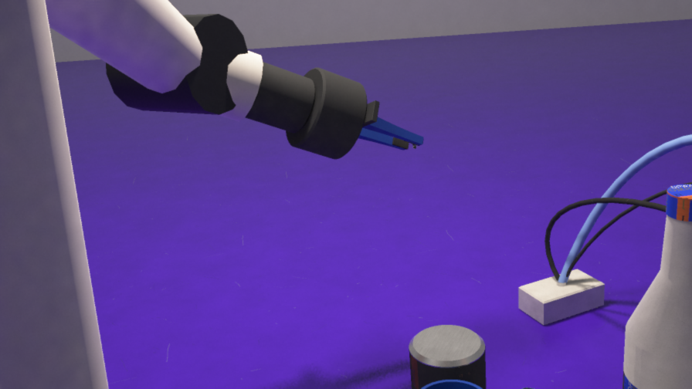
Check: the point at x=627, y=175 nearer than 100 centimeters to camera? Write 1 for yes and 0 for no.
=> 1
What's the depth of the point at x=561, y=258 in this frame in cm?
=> 110.4 centimeters
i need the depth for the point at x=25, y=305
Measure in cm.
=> 35.6 centimeters
